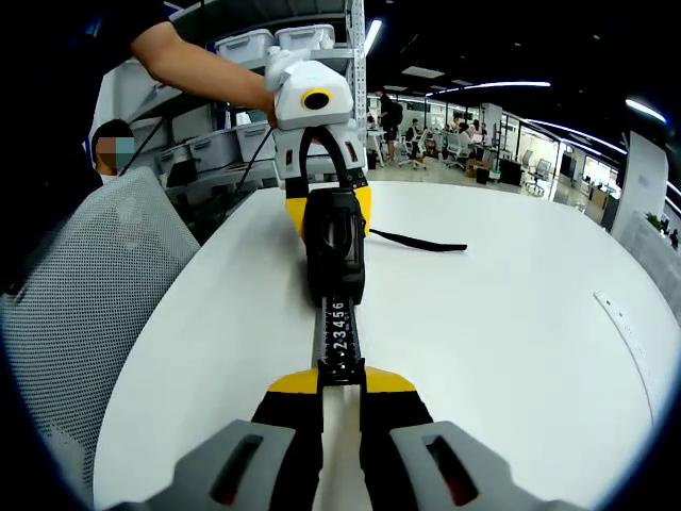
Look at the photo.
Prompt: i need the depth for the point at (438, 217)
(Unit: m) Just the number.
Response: 0.344

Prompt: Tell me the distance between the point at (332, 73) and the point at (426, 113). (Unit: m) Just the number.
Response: 6.387

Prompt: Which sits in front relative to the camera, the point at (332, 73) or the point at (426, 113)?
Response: point at (332, 73)

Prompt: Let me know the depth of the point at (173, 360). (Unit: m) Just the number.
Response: 0.135

